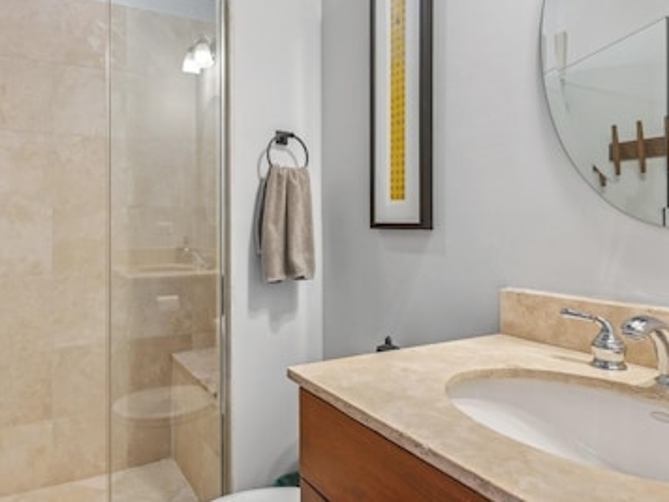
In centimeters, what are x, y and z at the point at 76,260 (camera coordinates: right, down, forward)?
(-118, 4, 210)

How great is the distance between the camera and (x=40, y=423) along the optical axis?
2049 mm

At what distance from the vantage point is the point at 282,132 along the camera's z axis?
176 cm

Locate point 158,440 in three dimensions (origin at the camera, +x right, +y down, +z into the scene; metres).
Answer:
(-0.72, 0.76, 1.94)

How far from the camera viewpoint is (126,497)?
1.79 m

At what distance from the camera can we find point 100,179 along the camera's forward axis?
213 centimetres

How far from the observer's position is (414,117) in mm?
1440

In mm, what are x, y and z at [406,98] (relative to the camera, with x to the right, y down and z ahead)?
(206, -457, 1469)

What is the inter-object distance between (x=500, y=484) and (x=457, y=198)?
0.92m

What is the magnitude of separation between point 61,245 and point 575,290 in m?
1.98

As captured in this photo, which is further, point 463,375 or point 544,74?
point 544,74

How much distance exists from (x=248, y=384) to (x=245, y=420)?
124mm

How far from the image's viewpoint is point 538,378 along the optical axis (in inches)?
36.6

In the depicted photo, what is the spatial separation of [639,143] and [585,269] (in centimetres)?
26

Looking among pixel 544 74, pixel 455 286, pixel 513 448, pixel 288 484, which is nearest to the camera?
pixel 513 448

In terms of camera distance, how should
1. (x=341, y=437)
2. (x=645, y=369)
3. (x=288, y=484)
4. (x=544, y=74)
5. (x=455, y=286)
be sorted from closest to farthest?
(x=341, y=437) < (x=645, y=369) < (x=544, y=74) < (x=455, y=286) < (x=288, y=484)

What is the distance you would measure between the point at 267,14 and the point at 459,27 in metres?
0.75

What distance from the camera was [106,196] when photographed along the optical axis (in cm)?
215

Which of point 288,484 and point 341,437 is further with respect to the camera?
point 288,484

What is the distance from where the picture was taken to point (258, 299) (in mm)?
1767

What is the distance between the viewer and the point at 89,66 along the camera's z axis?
6.80 ft

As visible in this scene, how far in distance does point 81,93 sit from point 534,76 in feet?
6.11

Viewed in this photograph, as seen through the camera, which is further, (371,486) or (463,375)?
(463,375)
